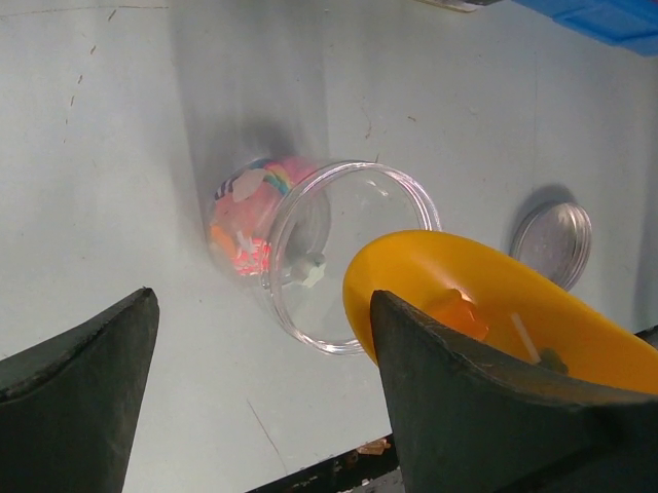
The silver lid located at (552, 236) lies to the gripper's right.
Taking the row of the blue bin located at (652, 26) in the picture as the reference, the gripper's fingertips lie below it.
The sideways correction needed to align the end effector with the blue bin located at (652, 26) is 26 cm right.
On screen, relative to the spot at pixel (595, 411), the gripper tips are higher.
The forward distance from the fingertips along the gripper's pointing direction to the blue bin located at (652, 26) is 21 cm.
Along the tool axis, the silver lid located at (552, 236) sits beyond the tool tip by 16 cm.
